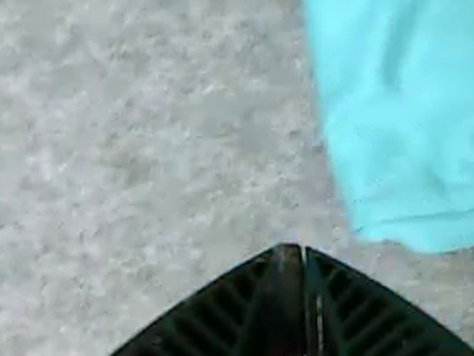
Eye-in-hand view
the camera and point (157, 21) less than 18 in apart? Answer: Yes.
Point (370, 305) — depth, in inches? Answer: 4.5
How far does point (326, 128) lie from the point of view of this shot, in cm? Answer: 21.8
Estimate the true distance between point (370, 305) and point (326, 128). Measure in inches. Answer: 4.3
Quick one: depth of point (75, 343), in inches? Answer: 10.0
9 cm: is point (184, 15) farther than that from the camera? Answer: Yes.
